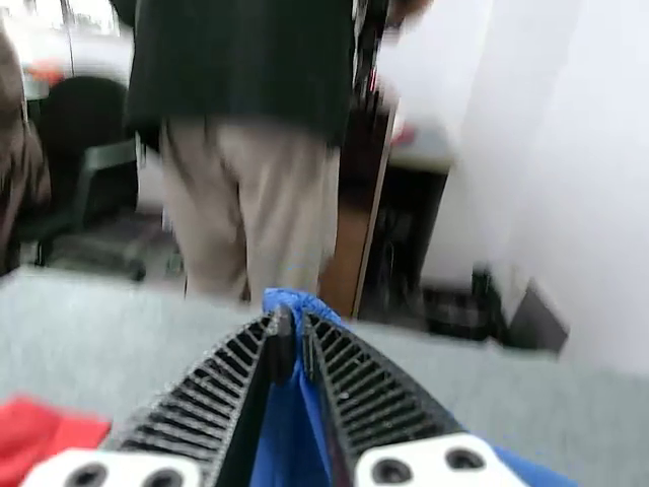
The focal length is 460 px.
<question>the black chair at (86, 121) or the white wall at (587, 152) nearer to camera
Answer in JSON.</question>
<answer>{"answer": "white wall"}</answer>
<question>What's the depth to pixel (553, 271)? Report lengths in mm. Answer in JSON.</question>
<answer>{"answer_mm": 1236}</answer>
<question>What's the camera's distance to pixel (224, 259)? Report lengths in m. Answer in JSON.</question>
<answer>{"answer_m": 0.945}</answer>
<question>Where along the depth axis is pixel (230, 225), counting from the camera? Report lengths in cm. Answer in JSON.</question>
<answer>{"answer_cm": 90.2}</answer>
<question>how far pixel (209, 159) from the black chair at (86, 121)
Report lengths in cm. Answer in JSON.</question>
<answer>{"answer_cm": 108.1}</answer>
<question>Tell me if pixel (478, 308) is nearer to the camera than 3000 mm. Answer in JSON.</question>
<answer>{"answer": true}</answer>
